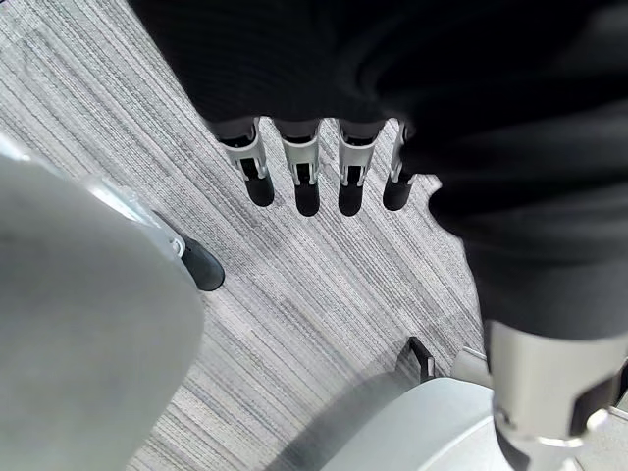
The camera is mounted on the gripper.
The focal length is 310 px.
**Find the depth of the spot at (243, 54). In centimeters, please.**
6.2 centimeters

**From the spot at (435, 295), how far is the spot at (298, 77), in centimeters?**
64.1 centimeters

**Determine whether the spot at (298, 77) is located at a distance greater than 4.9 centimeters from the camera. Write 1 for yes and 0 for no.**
1

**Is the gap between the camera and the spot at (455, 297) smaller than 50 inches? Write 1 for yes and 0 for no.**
1

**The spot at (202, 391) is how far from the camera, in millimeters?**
562 millimeters

